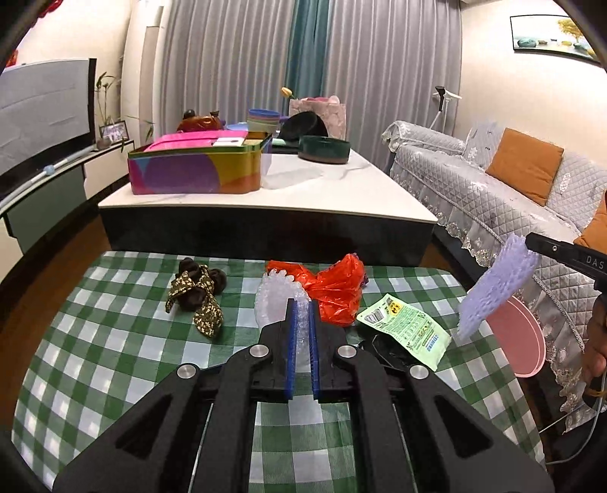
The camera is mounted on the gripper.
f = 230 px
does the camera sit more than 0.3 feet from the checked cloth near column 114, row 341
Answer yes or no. yes
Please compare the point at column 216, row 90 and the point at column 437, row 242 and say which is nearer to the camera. point at column 437, row 242
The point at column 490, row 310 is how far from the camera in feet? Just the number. 0.6
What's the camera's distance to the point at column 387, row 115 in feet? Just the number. 6.1
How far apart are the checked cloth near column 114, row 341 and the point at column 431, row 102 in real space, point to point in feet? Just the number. 8.7
